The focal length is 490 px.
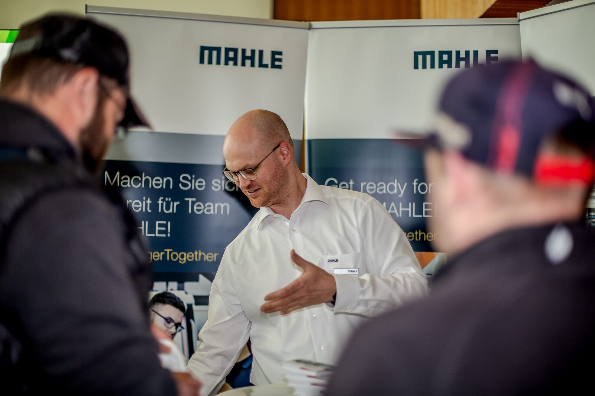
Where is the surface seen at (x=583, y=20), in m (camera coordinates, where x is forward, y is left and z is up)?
(2.97, -1.72, 1.07)

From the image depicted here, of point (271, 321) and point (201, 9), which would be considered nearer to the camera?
point (271, 321)

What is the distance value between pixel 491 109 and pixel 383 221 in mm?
1848

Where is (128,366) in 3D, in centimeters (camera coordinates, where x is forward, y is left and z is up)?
(80, 27, -27)

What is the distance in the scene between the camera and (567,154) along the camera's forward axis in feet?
2.47

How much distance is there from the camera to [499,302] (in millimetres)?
652

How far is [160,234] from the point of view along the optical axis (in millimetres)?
3113

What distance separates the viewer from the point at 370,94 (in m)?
3.28

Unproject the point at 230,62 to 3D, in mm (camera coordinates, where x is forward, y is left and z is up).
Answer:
(3260, 441, 894)

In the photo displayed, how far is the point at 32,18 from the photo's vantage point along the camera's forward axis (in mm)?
3910

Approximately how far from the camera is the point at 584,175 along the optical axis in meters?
0.78

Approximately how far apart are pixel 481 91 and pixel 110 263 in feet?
2.16

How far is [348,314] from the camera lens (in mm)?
2410

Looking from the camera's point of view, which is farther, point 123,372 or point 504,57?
point 504,57

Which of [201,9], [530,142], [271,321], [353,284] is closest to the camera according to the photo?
[530,142]

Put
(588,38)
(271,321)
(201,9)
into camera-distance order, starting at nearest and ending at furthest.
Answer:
(271,321), (588,38), (201,9)

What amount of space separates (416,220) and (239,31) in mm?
1705

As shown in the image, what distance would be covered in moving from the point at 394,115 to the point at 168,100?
4.83ft

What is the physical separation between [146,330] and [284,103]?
257 cm

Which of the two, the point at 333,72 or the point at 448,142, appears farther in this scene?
the point at 333,72

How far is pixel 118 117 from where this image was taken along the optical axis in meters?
1.10

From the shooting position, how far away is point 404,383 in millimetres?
627

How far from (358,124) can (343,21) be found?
0.69m
